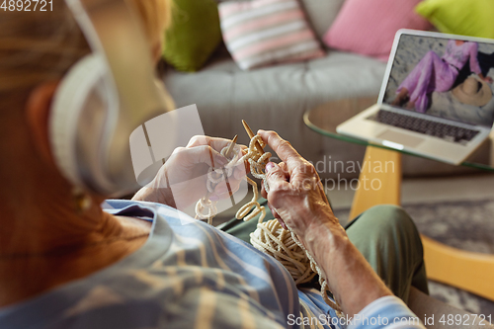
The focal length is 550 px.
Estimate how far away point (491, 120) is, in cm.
120.6
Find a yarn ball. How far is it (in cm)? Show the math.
Pixel: (283, 250)
Endpoints: (258, 224), (311, 279)
Size in pixels = √((311 - 258)² + (279 - 224)²) = 76 px
True size ≈ 11.6 cm
Distance from the camera = focal length × true size / size in pixels = 550 × 11.6 / 76 = 83.9 cm
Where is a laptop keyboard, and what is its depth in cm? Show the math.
Pixel: (425, 126)
Endpoints: (368, 118), (474, 136)
Size in pixels = √((474 - 368)² + (136 - 118)²) = 108 px
True size ≈ 24.3 cm
Distance from the camera = focal length × true size / size in pixels = 550 × 24.3 / 108 = 123.8 cm
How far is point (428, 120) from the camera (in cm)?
125.5
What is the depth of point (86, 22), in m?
0.47
